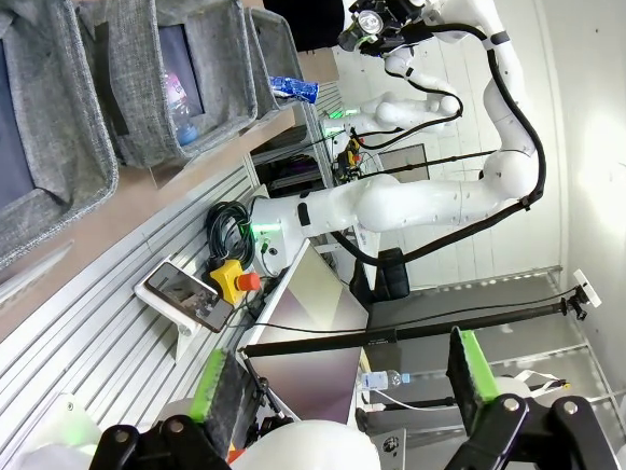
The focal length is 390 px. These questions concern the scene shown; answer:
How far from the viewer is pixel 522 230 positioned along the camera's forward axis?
3.649 m

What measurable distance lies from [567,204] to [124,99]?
3.956m

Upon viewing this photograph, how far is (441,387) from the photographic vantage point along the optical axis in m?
3.129

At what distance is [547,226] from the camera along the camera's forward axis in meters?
3.550

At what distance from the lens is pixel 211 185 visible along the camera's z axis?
0.875m

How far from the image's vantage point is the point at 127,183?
1.406ft

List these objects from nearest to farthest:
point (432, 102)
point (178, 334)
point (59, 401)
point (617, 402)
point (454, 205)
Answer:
point (59, 401)
point (178, 334)
point (454, 205)
point (432, 102)
point (617, 402)

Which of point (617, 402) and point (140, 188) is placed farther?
point (617, 402)

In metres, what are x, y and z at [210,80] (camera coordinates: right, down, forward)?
(-0.170, -0.256, 0.596)

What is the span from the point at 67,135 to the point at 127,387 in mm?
388

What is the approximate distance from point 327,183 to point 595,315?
8.938ft

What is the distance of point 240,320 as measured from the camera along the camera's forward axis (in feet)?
2.896

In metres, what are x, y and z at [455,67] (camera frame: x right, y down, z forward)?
(1.221, -1.462, 3.013)

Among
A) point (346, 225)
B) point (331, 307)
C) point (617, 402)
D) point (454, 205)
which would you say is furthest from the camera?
point (617, 402)

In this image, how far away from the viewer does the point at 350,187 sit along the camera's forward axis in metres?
0.966

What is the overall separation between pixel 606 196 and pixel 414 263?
216.6cm

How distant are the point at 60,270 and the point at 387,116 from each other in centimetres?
191.4

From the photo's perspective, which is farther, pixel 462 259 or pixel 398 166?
pixel 462 259

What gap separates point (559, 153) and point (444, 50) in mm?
1481

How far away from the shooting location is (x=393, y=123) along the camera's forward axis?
2.013 m

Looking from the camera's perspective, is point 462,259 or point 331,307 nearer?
point 331,307

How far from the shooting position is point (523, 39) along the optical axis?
2.744 meters

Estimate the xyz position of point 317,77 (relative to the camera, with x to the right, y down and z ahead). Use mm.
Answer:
(21, -914, 2133)
